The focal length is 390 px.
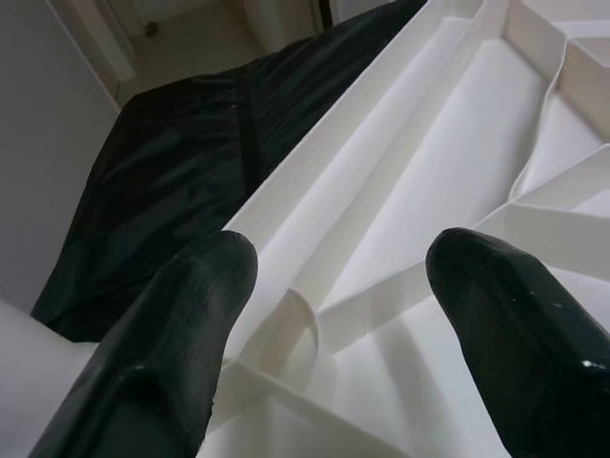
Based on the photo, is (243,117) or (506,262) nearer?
(506,262)

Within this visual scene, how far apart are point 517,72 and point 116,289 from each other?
0.27m

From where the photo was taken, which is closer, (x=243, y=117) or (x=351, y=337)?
(x=351, y=337)

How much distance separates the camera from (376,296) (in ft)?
0.47

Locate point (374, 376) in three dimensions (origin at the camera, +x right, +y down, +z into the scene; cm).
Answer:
(2.3, 5.3, 13.8)

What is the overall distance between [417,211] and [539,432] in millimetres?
133

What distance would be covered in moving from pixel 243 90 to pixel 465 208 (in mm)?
257

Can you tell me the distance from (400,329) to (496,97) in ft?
0.55

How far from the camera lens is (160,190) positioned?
280 mm

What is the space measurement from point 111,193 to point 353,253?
0.21m

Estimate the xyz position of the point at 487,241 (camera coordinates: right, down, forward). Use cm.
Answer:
(3.8, 0.3, 8.2)

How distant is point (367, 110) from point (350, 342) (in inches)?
6.00

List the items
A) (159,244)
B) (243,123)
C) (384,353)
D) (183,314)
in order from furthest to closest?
1. (243,123)
2. (159,244)
3. (384,353)
4. (183,314)

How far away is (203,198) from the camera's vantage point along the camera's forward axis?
256 millimetres

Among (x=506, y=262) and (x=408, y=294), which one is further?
(x=408, y=294)

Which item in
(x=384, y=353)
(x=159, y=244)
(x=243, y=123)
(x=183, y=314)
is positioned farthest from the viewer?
(x=243, y=123)

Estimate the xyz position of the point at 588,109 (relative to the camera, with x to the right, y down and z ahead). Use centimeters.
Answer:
(13.9, -5.8, 19.4)

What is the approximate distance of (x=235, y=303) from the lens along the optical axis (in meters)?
0.09

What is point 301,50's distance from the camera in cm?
37.0

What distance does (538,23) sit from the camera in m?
0.24

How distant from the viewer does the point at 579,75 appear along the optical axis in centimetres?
20.1

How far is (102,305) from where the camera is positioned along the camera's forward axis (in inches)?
8.47

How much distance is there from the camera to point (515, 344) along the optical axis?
0.214ft
